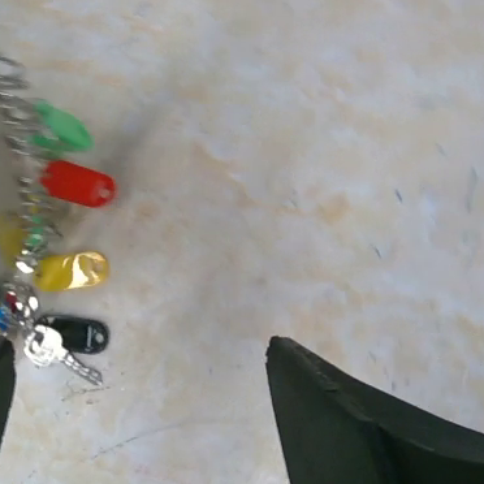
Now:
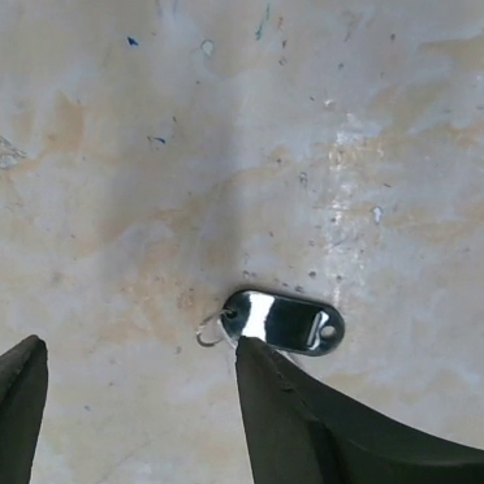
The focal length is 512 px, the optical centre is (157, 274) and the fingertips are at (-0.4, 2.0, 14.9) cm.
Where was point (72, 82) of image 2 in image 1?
[355, 192]
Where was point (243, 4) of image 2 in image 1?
[466, 220]
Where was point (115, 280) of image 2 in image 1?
[293, 305]
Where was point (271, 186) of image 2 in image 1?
[418, 316]
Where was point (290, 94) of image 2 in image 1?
[461, 277]
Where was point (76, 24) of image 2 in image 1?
[377, 169]
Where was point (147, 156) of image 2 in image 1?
[364, 255]
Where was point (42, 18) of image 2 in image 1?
[362, 154]
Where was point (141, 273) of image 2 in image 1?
[311, 312]
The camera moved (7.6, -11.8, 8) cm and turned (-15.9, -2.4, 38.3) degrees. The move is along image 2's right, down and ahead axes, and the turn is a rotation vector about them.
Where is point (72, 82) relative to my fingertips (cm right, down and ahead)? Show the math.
In image 1: (355, 192)
Lens distortion: small
Corrected for the turn = (355, 192) rotated by (15.9, 2.4, -38.3) degrees = (247, -90)
Disparity in x = 247 - 72 = 175 px
Pixels from centre = 247 - 157 = 90 px
Depth = (focal length * move right - pixels from centre * move ahead) / disparity = (512 * 7.6 - 90 * 8) / 175 = (3891.2 - 720) / 175 = 3171.2 / 175 = 18.1 cm
Right of the camera = (x - centre x) * depth / focal length = (72 - 157) * 18.1 / 512 = -3.0 cm
Down from the camera = (y - centre y) * depth / focal length = (82 - 274) * 18.1 / 512 = -6.8 cm
From the fingertips = (right, down, depth) - fingertips = (-3.0, -6.8, 18.1) - (-0.4, 2.0, 14.9) = (-2.6, -8.8, 3.2) cm
Between the fingers? no
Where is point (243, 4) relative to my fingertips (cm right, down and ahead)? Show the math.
In image 1: (466, 220)
Lens distortion: small
Corrected for the turn = (466, 220) rotated by (15.9, 2.4, -38.3) degrees = (370, -150)
Disparity in y = -150 - 4 = -154 px
Pixels from centre = -150 - 274 = -424 px
Depth = (focal length * move down - pixels from centre * move ahead) / disparity = (512 * (-11.8) - (-424) * 8) / (-154) = (-6041.6 - (-3392)) / (-154) = -2649.6 / (-154) = 17.2 cm
Right of the camera = (x - centre x) * depth / focal length = (243 - 157) * 17.2 / 512 = 2.9 cm
Down from the camera = (y - centre y) * depth / focal length = (4 - 274) * 17.2 / 512 = -9.1 cm
From the fingertips = (right, down, depth) - fingertips = (2.9, -9.1, 17.2) - (-0.4, 2.0, 14.9) = (3.3, -11.1, 2.3) cm
Between the fingers? no
